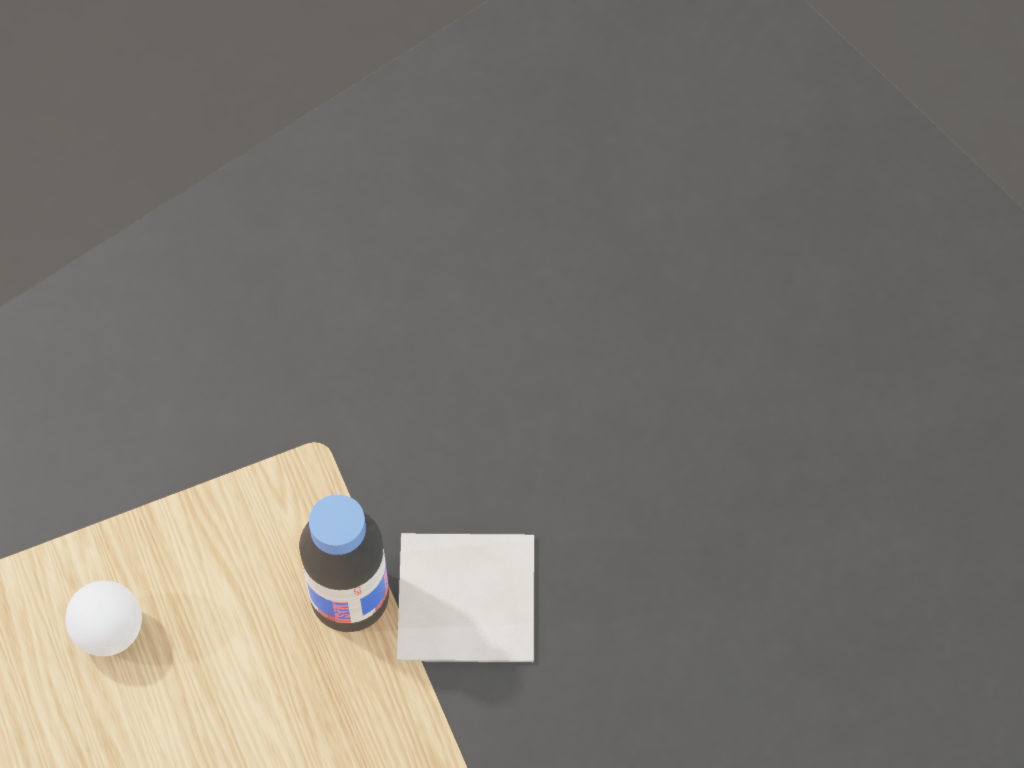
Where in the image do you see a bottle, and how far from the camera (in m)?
(344, 564), 1.166 m

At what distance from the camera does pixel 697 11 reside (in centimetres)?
144.7

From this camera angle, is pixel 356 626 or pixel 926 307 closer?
pixel 356 626

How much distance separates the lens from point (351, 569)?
117.0cm

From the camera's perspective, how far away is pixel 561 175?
1.387m

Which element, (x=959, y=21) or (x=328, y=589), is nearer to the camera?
(x=328, y=589)

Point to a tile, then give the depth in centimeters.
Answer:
(466, 598), 124.8 centimeters

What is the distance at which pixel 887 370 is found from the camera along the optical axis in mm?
1322

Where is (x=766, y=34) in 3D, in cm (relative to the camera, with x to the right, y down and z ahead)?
(17.1, -23.5, 143.9)

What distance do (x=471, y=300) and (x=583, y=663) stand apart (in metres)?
0.249

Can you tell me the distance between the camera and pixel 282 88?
7.755 feet

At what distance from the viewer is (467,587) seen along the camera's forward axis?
1.251 metres

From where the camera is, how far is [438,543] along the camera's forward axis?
4.148 ft

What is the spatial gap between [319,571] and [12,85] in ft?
4.409

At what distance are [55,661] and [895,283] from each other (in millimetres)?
564

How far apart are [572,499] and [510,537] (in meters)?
0.046

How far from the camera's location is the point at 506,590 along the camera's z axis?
125.1 centimetres

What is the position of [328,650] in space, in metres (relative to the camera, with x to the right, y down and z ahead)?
(-0.106, 0.154, 1.237)
